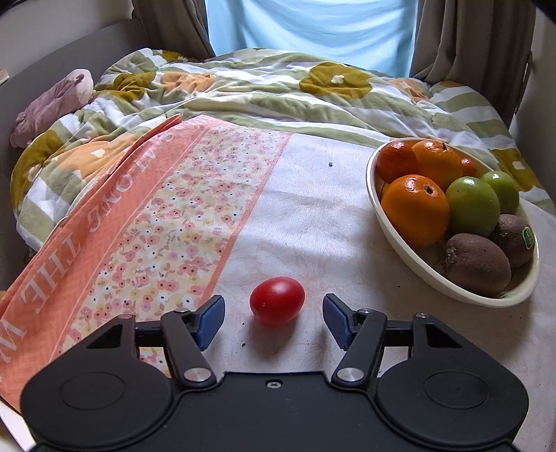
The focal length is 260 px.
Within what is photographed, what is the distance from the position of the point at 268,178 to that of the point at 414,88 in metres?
1.011

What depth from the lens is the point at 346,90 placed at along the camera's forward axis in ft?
2.345

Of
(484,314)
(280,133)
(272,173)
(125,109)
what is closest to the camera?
(484,314)

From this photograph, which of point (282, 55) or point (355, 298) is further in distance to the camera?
point (282, 55)

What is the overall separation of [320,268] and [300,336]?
0.054 metres

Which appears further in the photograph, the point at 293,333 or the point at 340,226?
the point at 340,226

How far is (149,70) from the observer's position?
0.908 metres

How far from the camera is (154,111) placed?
0.768 m

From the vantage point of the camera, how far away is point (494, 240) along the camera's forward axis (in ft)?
0.523

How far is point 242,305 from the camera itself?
174 mm

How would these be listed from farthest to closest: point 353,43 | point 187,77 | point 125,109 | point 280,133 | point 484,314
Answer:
point 353,43
point 187,77
point 125,109
point 280,133
point 484,314

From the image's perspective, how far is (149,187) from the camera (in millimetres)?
254

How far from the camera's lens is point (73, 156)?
1.861ft

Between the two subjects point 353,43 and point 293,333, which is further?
point 353,43

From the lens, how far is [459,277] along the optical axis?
0.481ft

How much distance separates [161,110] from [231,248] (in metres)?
0.824

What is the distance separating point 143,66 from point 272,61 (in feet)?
2.008

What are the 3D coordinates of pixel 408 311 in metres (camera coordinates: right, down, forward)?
(0.097, 0.051, 0.165)

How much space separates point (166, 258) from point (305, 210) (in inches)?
4.90

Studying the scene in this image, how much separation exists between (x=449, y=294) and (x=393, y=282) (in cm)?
4.6

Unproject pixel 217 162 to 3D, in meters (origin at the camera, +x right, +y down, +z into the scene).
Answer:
(-0.062, -0.086, 0.271)

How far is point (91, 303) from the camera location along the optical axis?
0.174 meters

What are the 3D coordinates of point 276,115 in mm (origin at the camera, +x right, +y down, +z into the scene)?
(9, -362, 690)
